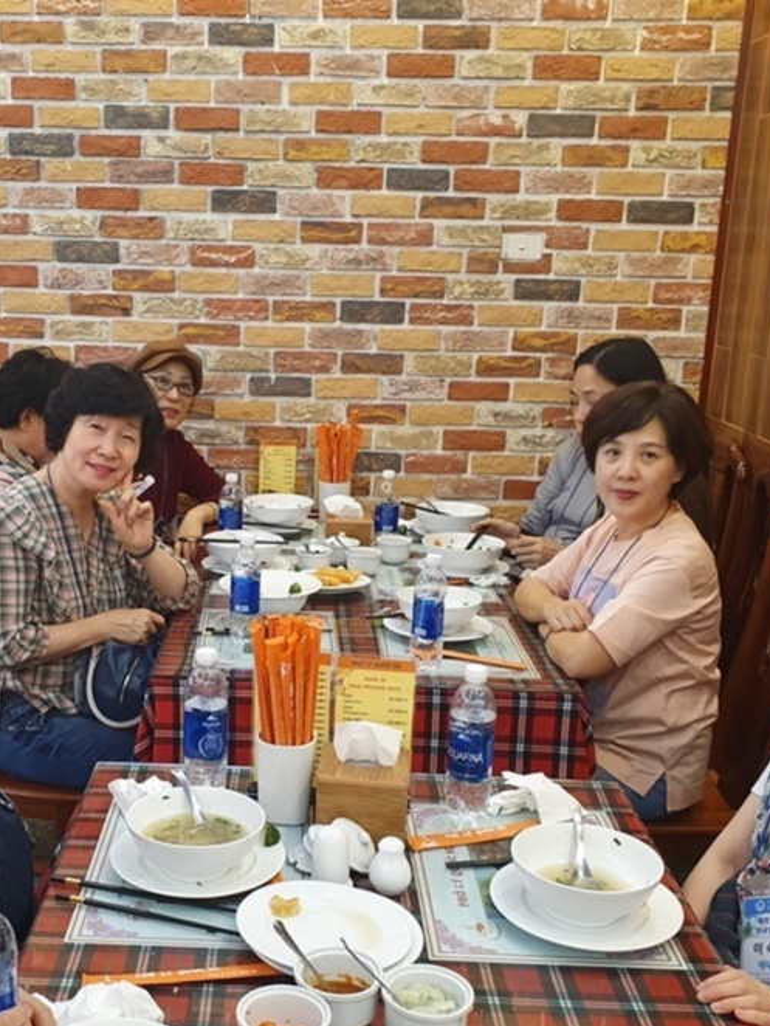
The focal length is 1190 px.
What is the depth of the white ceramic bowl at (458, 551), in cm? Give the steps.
Edge pixels: (421, 546), (504, 546)
True span ≈ 20.8 cm
Apparent span = 504 − 421 = 83 px
Distance = focal length × true span ÷ apparent span = 1190 × 20.8 ÷ 83 = 298.2 cm
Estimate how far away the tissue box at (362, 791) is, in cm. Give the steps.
Edge pixels: (313, 789), (410, 789)
True span ≈ 13.4 cm
Apparent span = 410 − 313 = 97 px
Distance = focal length × true span ÷ apparent span = 1190 × 13.4 ÷ 97 = 164.4 cm
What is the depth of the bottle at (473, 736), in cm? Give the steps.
Edge pixels: (476, 662), (465, 811)
True span ≈ 21.2 cm
Apparent span = √((476 − 465)² + (811 − 662)²) = 149 px
Distance = focal length × true span ÷ apparent span = 1190 × 21.2 ÷ 149 = 169.3 cm
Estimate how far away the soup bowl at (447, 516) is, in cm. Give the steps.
Edge pixels: (414, 516), (489, 514)
True span ≈ 21.3 cm
Apparent span = √((489 − 414)² + (516 − 514)²) = 75 px
Distance = focal length × true span ÷ apparent span = 1190 × 21.3 ÷ 75 = 338.0 cm
